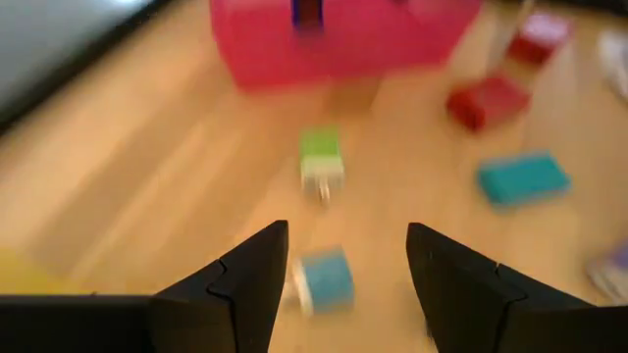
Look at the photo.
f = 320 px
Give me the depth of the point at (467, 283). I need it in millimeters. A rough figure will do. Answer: Approx. 70mm
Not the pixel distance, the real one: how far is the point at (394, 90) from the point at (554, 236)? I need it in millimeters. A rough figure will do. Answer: Approx. 187mm
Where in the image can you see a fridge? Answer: No fridge in this image
